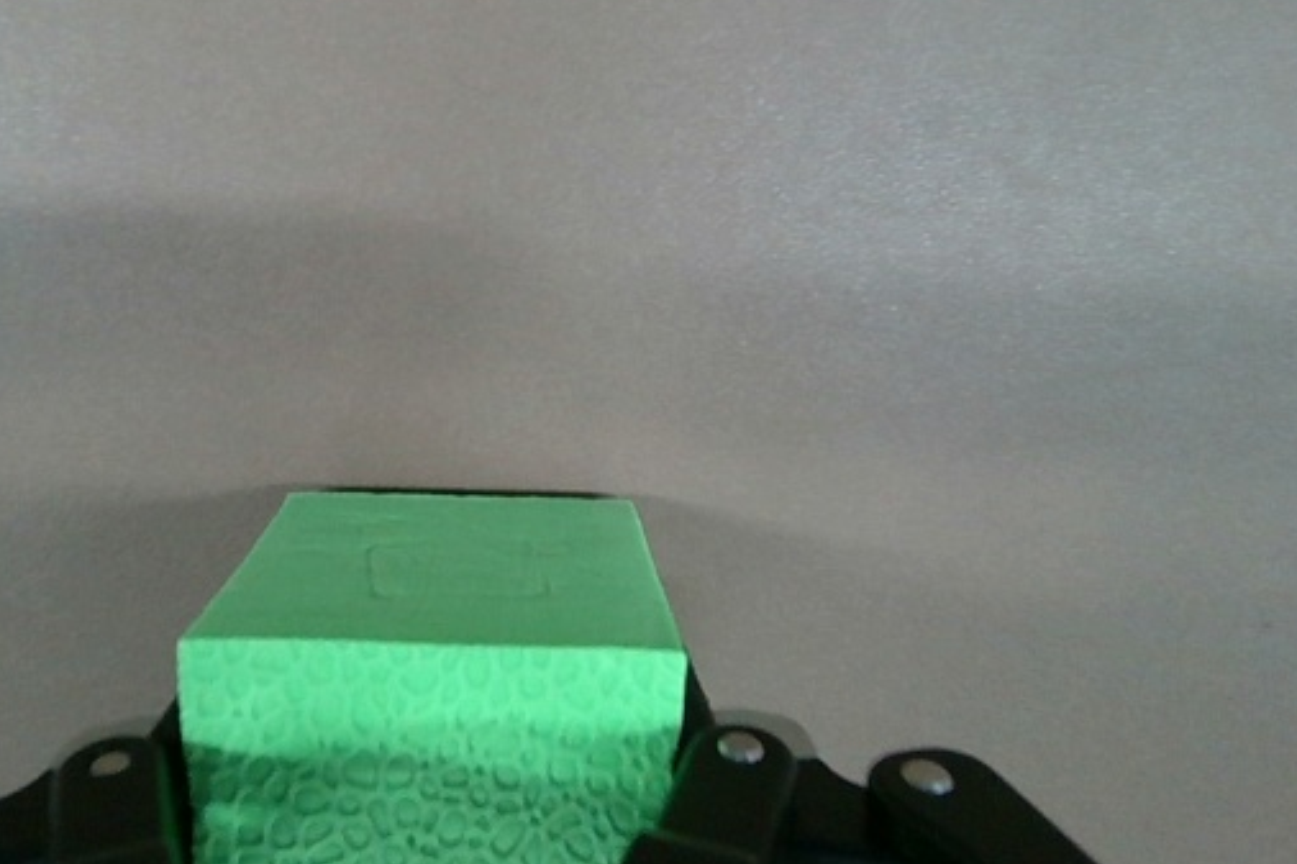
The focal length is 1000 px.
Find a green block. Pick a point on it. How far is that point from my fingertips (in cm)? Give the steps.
Where the fingertips would meet: pixel (450, 655), depth ≈ 16.4 cm
Green block: pixel (434, 685), depth ≈ 11.2 cm
Ahead = object depth - fingertip depth = 11.2 - 16.4 = -5.2 cm
Right of the fingertips ≈ 0.2 cm
Down from the fingertips ≈ -1.5 cm
Distance = √(ahead² + right² + down²) = √((-5.2)² + 0.2² + (-1.5)²) = 5.4 cm
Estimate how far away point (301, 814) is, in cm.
11.3
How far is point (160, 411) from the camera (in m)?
0.179
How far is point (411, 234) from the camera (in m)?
0.178
